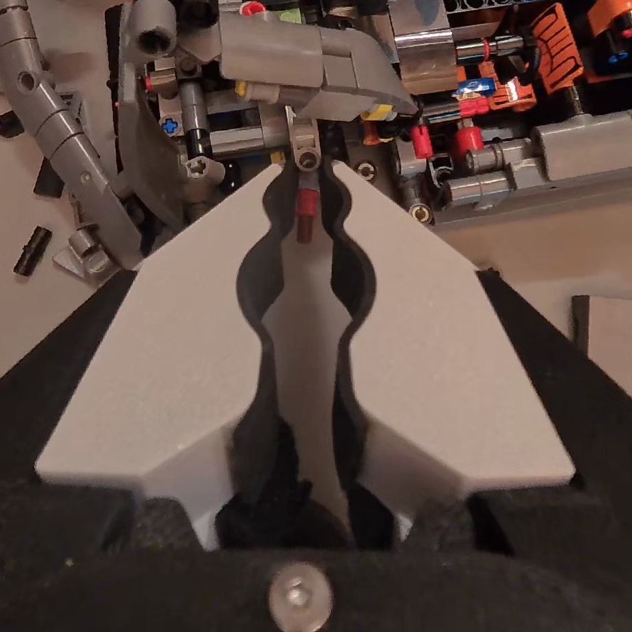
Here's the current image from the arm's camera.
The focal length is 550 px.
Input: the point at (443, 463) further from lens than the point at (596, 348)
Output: Nope.
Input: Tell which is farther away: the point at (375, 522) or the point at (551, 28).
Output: I'd go with the point at (375, 522).
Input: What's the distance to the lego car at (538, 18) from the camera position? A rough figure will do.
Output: Approximately 6 in.
